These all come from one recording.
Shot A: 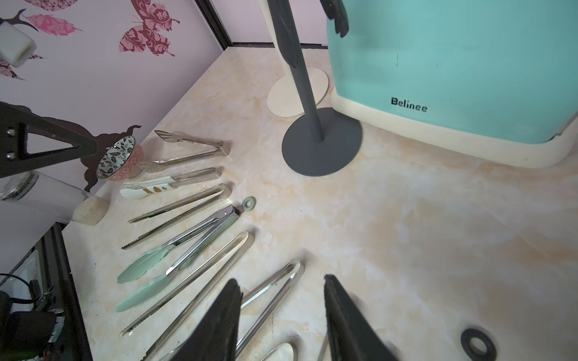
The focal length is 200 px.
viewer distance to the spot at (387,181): 27.9 cm
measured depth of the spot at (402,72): 23.1 cm
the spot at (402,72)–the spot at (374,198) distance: 14.6 cm
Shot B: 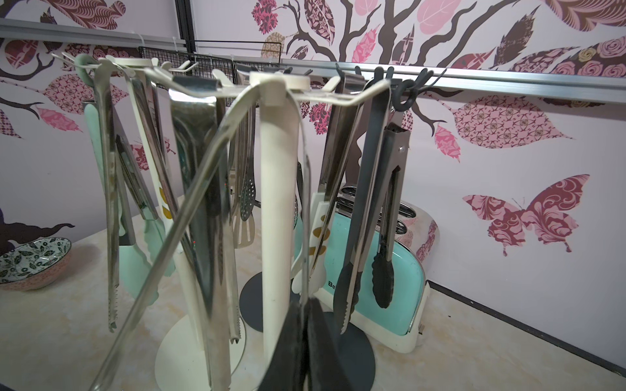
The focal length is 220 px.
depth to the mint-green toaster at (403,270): 33.3 cm
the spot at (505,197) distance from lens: 43.5 cm
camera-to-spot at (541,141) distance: 38.3 cm
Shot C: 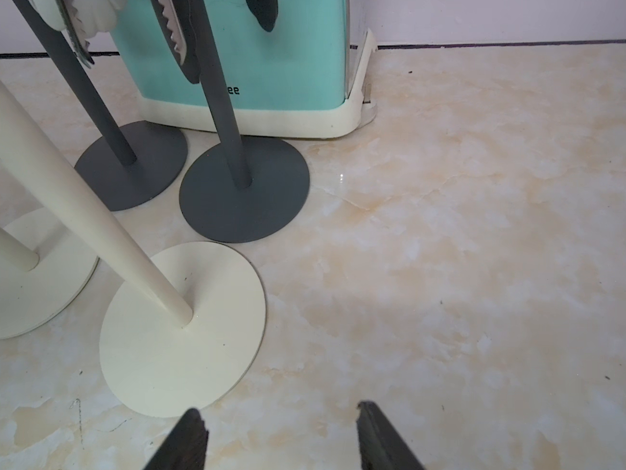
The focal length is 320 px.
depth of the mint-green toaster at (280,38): 28.3 cm
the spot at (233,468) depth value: 20.5 cm
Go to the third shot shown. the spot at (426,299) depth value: 26.6 cm
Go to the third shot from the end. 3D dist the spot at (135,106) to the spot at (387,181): 70.4 cm
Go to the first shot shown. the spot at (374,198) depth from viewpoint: 27.5 cm
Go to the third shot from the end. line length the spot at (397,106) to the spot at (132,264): 46.5 cm
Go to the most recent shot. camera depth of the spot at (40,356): 24.7 cm
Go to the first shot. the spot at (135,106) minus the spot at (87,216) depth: 14.6 cm
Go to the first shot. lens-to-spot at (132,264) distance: 33.7 cm
